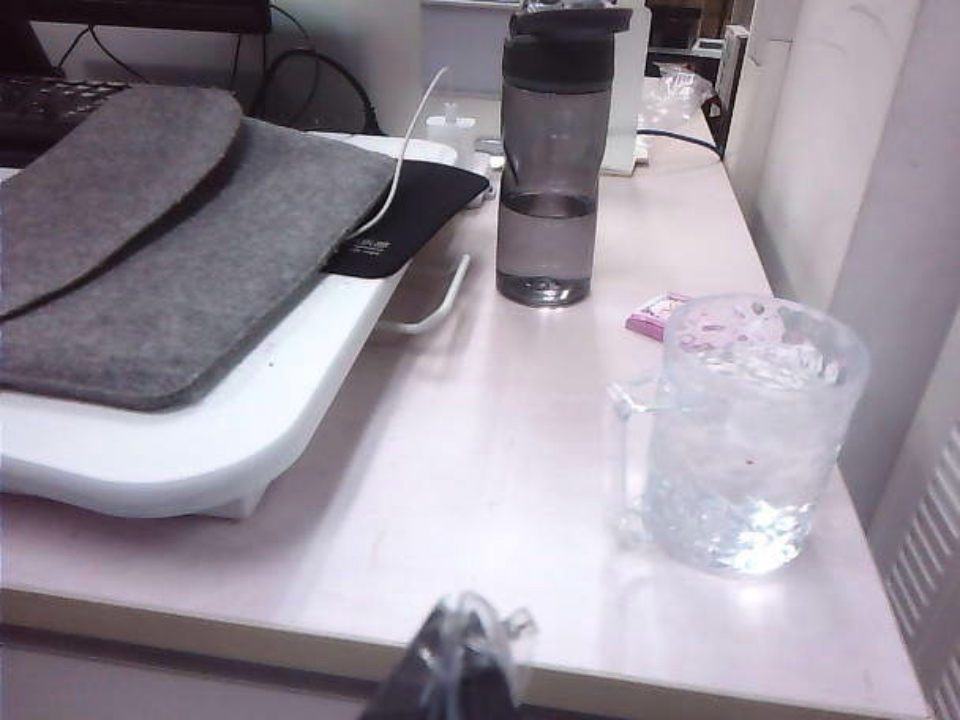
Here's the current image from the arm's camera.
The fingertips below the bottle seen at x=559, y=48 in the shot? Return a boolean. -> true
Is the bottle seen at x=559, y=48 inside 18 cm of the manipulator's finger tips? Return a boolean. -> false
